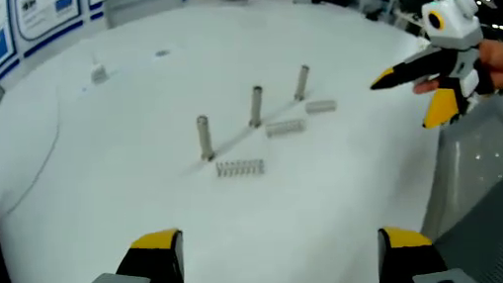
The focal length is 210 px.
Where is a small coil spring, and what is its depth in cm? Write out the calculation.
Position in the image: (252, 166)
Endpoints: (216, 170), (264, 166)
Apparent span = sqrt((264 - 216)^2 + (170 - 166)^2) = 48 px
Real span ≈ 5.2 cm
Depth = focal length * real span / apparent span = 210 * 5.2 / 48 = 22.8 cm
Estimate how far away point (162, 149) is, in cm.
22.9
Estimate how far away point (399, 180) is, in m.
0.237
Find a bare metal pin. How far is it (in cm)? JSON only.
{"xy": [202, 120], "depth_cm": 19.3}
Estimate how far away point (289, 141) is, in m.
0.265
